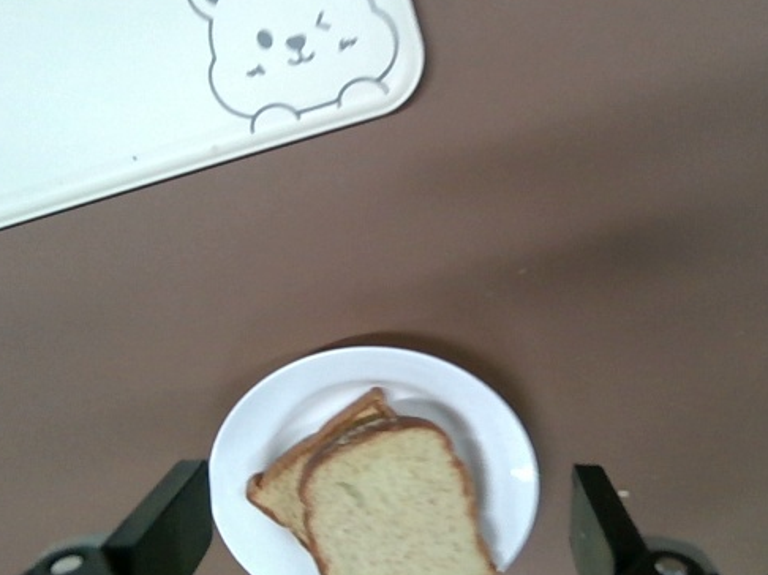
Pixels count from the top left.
the bread at <386, 492> depth along approach from fingertips (centimeters): 21.3
vertical aim offset for the bread at <386, 492>, gripper frame (centimeters; positive means down): +11.5
the white plate at <301, 395> distance (gripper tips) (centimeters): 25.8
gripper lateral delta to the bread at <386, 492> (centimeters; use signs: + is right): -1.9
